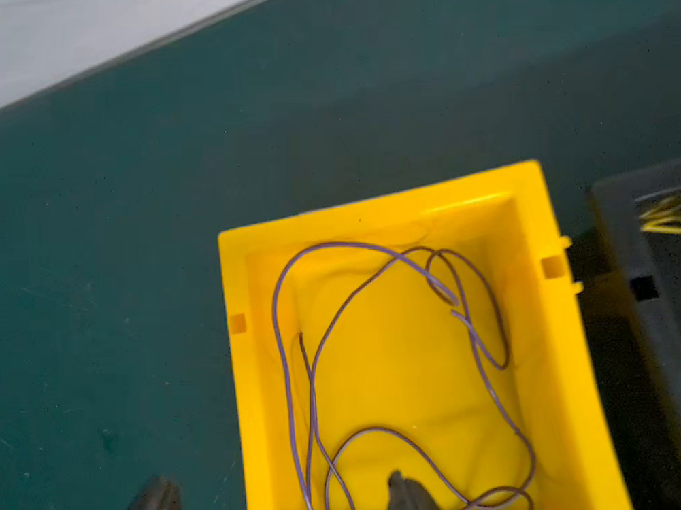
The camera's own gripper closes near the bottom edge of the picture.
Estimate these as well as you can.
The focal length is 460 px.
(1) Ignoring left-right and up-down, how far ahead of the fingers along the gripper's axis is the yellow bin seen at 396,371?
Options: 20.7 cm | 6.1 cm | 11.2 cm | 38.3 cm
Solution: 11.2 cm
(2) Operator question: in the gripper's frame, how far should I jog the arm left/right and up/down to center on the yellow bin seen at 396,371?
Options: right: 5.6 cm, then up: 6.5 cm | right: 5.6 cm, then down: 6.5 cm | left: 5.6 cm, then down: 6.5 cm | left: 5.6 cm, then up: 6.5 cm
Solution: right: 5.6 cm, then down: 6.5 cm
